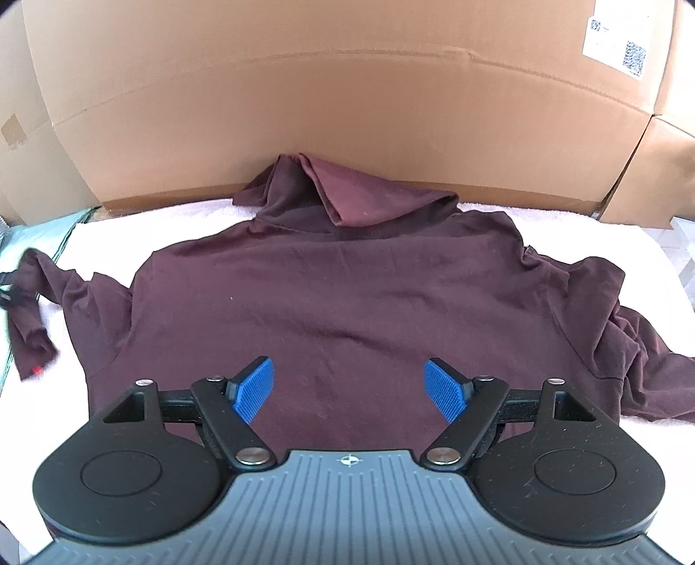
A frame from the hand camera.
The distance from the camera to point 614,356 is 176 millimetres.
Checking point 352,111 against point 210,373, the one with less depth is point 210,373.
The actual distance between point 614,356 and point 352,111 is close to 287 millimetres.
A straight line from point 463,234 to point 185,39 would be 292 millimetres long.
